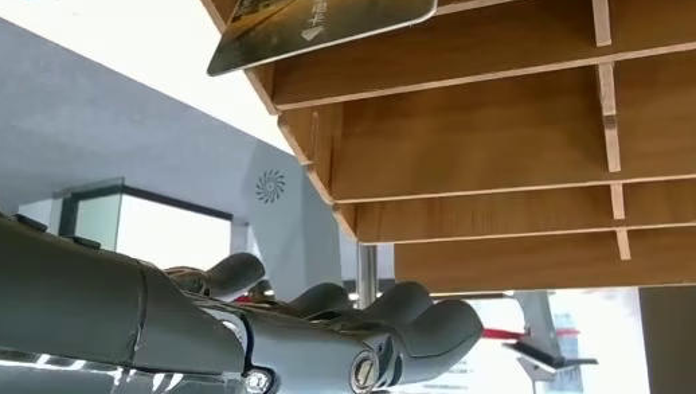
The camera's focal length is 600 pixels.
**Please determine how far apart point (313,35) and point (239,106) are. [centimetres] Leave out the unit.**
28

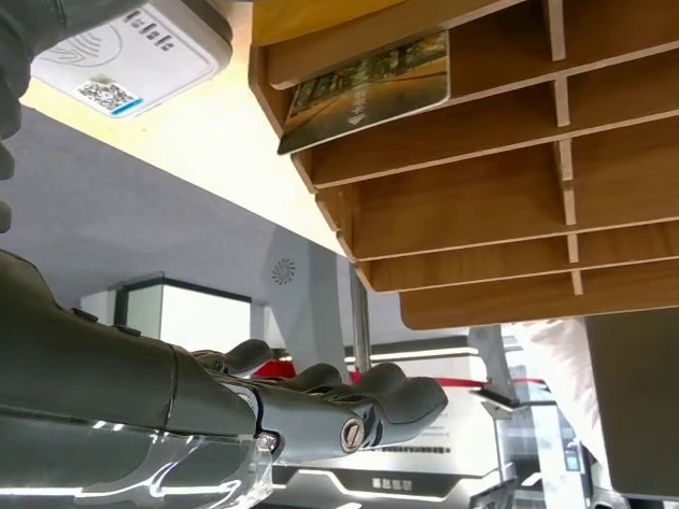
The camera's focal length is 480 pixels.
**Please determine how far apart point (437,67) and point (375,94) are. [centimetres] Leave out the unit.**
2

